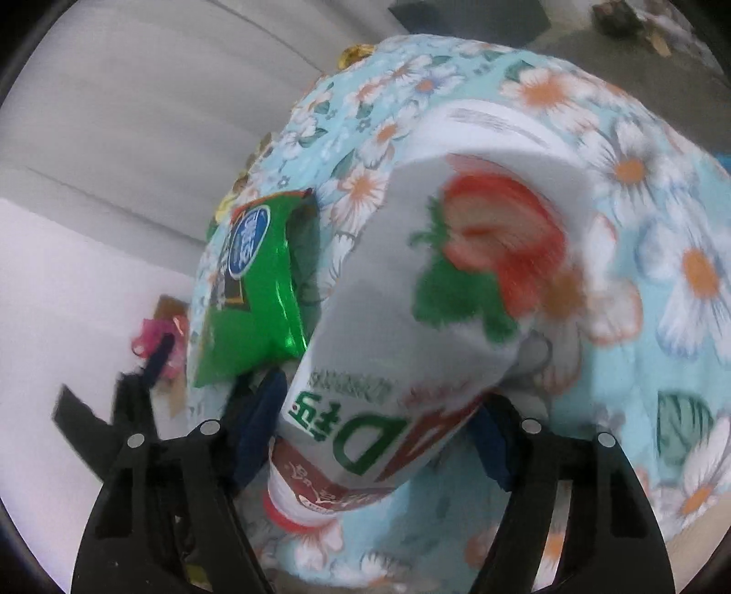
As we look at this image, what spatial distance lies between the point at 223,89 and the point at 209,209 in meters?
0.551

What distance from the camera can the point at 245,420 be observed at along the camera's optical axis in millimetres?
74

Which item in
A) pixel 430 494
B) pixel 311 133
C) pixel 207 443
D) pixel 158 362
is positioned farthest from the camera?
pixel 311 133

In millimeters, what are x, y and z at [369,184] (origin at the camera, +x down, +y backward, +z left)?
(-72, -161, -1)

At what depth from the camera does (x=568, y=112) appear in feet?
0.273

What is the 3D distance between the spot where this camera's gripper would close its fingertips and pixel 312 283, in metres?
0.071

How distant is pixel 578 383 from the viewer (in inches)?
2.59

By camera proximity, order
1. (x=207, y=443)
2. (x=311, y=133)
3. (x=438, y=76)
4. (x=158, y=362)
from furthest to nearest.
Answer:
(x=311, y=133), (x=158, y=362), (x=438, y=76), (x=207, y=443)

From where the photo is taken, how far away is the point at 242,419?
0.242 ft

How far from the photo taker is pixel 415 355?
67 millimetres

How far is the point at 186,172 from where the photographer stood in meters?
0.925

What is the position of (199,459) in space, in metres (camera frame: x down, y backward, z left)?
(0.040, -0.055, 0.043)

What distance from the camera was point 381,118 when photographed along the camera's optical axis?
0.596 feet

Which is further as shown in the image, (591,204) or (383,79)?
(383,79)

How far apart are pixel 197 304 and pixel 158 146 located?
0.926m

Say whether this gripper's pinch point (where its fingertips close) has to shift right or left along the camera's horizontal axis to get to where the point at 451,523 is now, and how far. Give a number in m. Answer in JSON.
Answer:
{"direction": "right", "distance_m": 0.028}

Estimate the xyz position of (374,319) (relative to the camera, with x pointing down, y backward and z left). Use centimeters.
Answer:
(0.4, -6.9, -0.1)

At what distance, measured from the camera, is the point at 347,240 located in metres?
0.159

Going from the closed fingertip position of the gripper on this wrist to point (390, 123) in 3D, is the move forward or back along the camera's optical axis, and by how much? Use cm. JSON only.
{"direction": "forward", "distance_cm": 4.1}

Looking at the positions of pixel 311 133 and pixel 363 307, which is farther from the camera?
pixel 311 133

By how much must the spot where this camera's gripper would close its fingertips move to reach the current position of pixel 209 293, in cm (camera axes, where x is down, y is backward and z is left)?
(-5.0, -22.4, 22.4)

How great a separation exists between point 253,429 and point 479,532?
0.270 feet

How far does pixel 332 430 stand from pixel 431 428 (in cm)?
2.7

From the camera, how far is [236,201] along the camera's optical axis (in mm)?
402

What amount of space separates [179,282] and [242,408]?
1346mm

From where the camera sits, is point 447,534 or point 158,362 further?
point 158,362

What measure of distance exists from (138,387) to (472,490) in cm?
23.9
